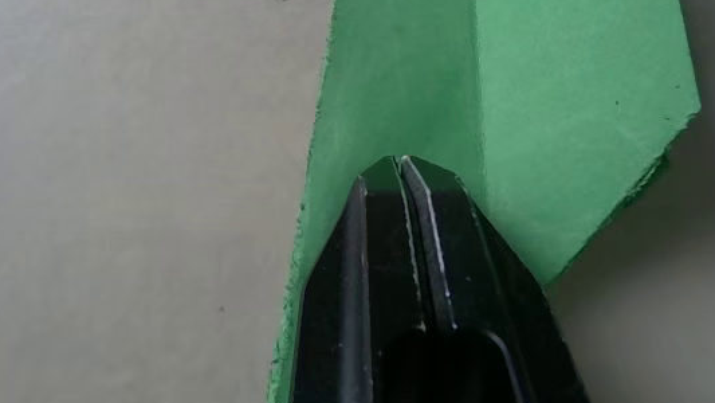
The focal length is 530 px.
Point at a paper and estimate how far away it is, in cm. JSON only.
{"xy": [509, 50], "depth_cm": 11.4}
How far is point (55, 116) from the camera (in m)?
0.114
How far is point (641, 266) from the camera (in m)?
0.097
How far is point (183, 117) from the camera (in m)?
0.114
